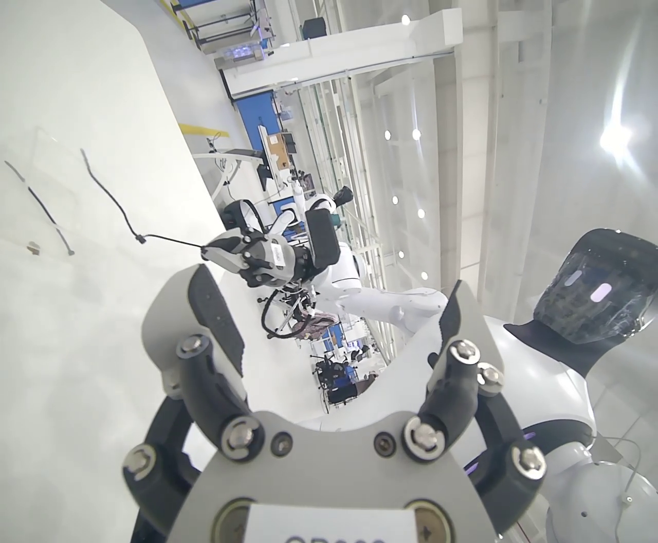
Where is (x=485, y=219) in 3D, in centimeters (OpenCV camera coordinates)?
(236.9, -81.3, 383.1)

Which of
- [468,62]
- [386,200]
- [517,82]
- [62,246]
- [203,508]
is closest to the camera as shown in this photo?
[203,508]

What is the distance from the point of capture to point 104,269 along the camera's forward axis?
0.281m

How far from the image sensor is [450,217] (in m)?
4.376

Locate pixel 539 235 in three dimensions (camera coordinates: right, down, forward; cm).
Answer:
(264.2, -46.6, 307.2)

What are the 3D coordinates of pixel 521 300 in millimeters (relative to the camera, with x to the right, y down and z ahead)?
(2829, 447, 3650)

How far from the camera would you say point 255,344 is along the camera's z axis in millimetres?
2633

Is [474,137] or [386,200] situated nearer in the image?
[474,137]

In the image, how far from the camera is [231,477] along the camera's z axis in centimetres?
5.2

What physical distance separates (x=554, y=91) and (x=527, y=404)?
137.91 inches

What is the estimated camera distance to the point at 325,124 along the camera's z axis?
5.246m

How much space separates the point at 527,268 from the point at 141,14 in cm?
524.2

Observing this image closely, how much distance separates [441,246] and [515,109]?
247.5 cm

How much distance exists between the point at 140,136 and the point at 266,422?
23.21 inches

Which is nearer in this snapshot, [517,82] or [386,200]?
[517,82]

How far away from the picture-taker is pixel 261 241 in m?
0.336

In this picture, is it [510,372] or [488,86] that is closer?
[510,372]

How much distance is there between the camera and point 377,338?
512.6 centimetres

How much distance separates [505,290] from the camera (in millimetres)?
3870

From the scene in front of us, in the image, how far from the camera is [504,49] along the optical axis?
8.744 ft

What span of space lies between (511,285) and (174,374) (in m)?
4.599

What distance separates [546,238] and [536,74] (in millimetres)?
1880

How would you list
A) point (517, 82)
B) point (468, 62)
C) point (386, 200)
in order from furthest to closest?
point (386, 200), point (468, 62), point (517, 82)
